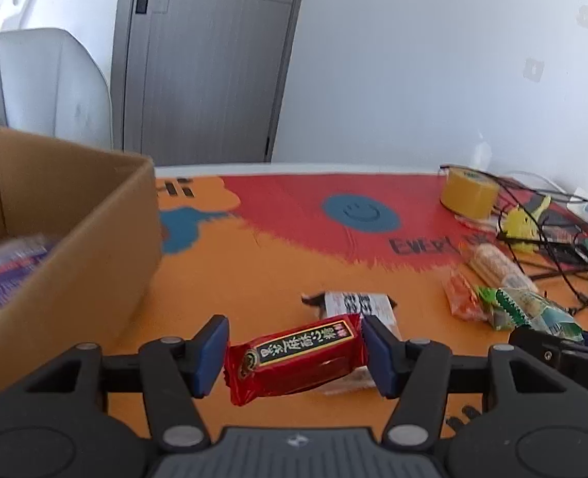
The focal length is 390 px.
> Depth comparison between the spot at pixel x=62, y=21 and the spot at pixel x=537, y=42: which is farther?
the spot at pixel x=62, y=21
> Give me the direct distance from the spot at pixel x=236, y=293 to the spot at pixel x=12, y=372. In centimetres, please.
19 cm
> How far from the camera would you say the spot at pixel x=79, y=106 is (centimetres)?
72 cm
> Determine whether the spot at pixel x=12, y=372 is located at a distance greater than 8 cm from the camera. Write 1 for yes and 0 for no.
1
